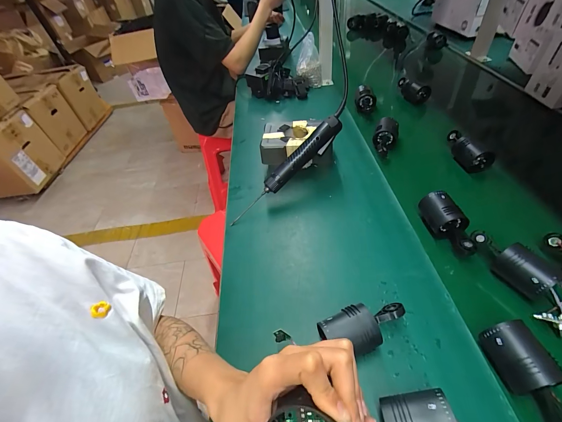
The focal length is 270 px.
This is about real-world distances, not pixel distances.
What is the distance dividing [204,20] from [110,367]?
1147 millimetres

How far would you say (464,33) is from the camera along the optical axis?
1.192 meters

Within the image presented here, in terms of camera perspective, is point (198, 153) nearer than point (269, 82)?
No

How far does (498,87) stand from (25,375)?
1482mm

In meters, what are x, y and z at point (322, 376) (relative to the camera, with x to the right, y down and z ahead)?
(0.025, 0.099, 0.169)

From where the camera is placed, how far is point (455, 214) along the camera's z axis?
17.63 inches

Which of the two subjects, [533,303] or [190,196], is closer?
[533,303]

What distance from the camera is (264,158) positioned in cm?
61.2

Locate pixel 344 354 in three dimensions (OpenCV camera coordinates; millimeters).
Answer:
(42, 94, 186)

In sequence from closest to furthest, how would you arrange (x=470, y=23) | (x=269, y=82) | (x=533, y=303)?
(x=533, y=303)
(x=269, y=82)
(x=470, y=23)

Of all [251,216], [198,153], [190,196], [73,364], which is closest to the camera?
[73,364]

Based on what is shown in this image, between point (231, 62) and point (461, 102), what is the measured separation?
1006 mm

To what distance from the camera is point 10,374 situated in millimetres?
176

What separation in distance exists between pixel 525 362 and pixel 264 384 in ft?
1.015

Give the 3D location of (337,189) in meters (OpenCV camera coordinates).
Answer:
(0.121, -0.047, 0.586)

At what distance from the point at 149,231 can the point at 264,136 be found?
4.208ft

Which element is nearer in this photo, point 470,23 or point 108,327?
point 108,327

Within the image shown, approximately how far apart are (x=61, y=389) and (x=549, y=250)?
62.3 cm

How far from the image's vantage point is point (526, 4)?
73.4 cm

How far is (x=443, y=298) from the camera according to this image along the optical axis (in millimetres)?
402

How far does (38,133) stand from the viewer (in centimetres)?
216.8

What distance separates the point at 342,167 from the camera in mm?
638

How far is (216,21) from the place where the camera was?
1.001 m
